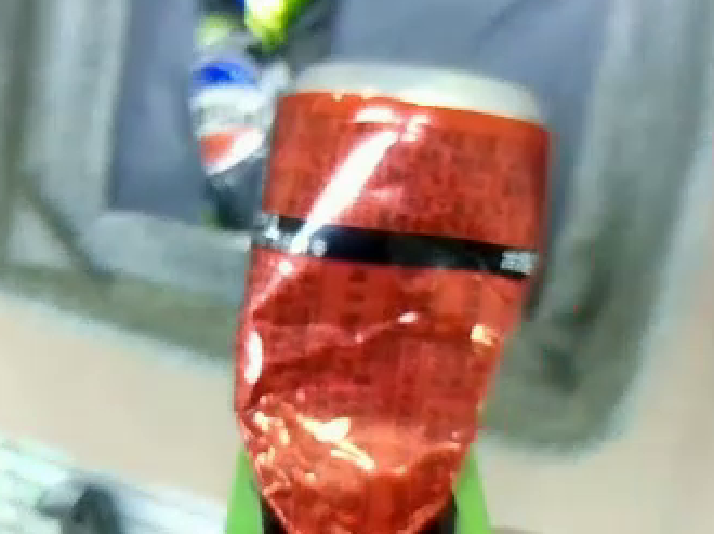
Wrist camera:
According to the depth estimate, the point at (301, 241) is 13.0 cm from the camera.
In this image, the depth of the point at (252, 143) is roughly 29.6 cm.
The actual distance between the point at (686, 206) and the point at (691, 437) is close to 15.1 cm.
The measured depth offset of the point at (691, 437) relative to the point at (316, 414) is 21.1 cm.
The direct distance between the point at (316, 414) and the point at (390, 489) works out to 1.8 cm.
